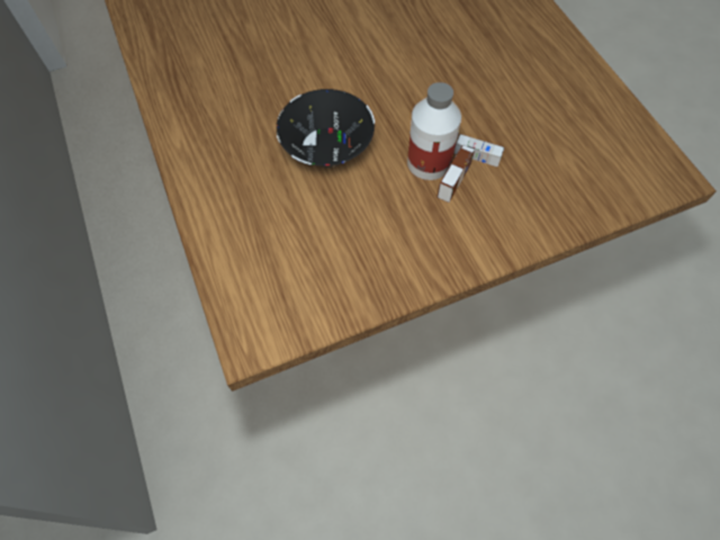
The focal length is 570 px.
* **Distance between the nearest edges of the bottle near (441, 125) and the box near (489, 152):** 0.8 cm
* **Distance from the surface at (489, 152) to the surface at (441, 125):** 10.9 cm
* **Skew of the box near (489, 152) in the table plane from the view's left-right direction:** 22°
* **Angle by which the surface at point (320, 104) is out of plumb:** 34°
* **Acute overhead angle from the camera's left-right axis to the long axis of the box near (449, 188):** 61°
